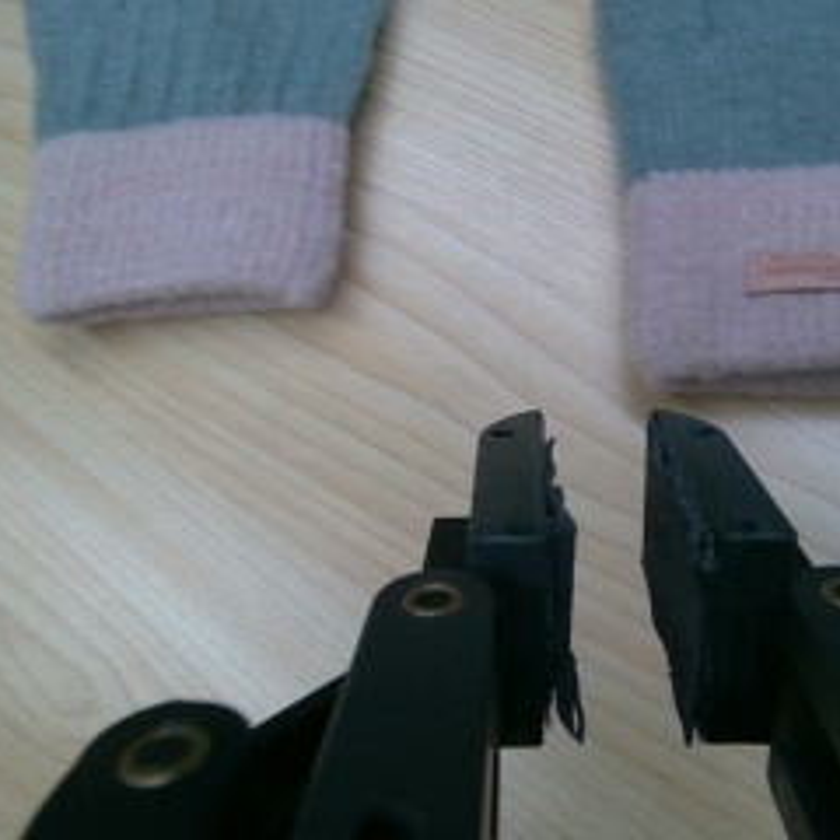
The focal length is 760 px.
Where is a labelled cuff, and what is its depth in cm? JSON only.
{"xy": [183, 215], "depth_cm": 19.3}
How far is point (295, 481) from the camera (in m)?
0.18
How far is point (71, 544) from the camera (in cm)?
18.4
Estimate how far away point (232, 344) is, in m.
0.20
